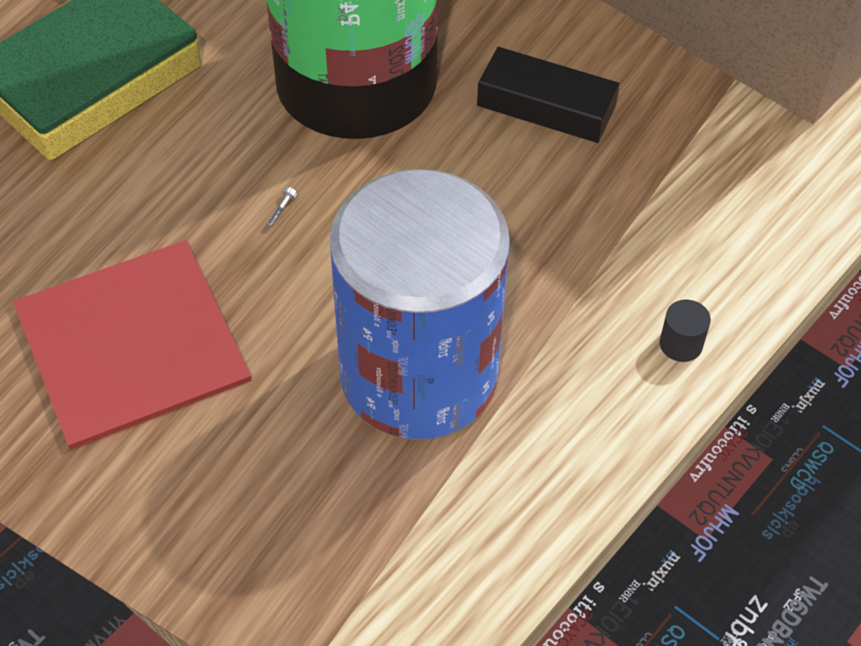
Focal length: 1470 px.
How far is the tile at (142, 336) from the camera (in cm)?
68.1
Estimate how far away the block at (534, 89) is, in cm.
77.3
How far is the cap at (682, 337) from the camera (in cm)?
68.8
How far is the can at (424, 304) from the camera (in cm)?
61.4
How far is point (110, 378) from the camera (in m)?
0.685
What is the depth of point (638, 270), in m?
0.731
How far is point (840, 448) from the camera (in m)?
1.450
